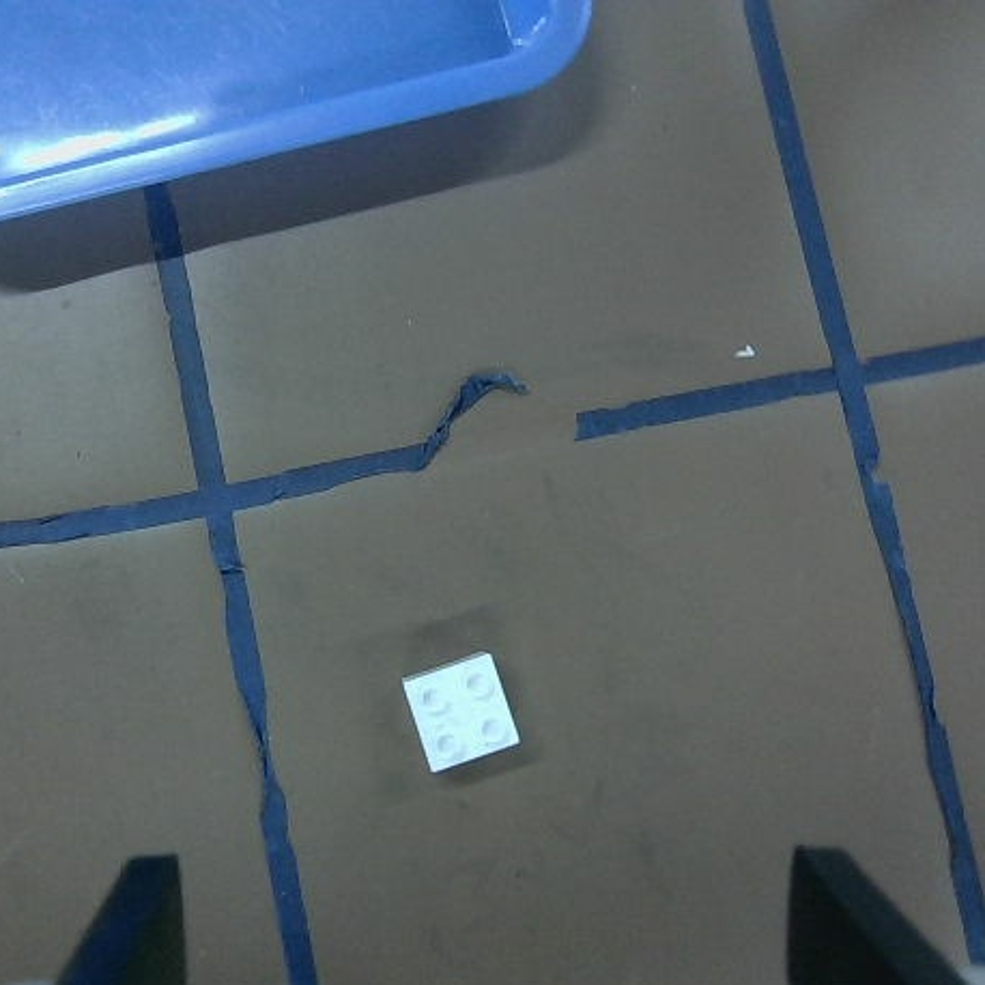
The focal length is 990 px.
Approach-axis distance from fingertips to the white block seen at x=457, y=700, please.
0.173 m
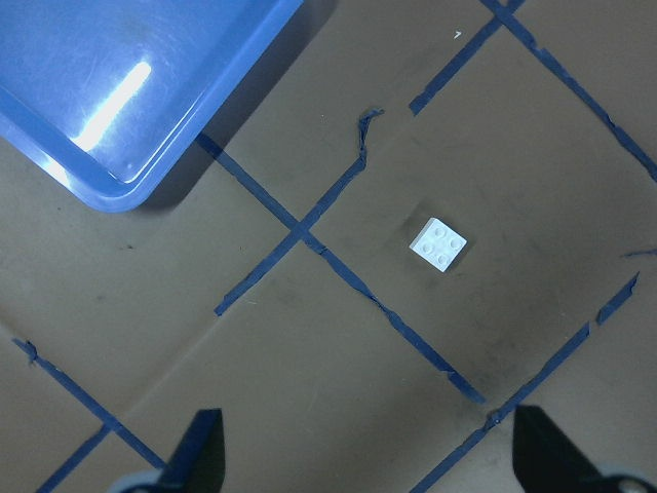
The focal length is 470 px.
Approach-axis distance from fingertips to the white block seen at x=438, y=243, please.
0.222 m
